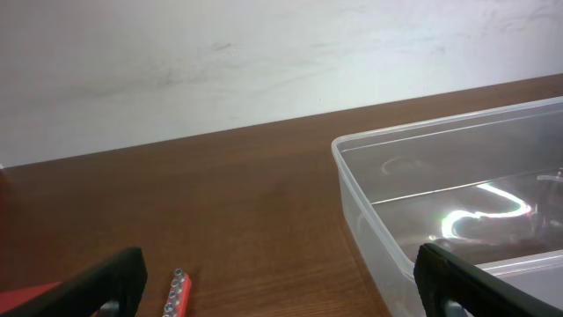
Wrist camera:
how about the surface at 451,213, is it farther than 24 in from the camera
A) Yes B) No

B

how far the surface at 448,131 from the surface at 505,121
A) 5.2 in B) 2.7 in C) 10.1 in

B

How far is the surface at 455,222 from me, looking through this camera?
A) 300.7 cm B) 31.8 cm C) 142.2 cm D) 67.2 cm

B

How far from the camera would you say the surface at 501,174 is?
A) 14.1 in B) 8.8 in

A

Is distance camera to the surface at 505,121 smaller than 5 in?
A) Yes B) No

B

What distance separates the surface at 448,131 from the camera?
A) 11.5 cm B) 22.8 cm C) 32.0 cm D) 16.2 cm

C

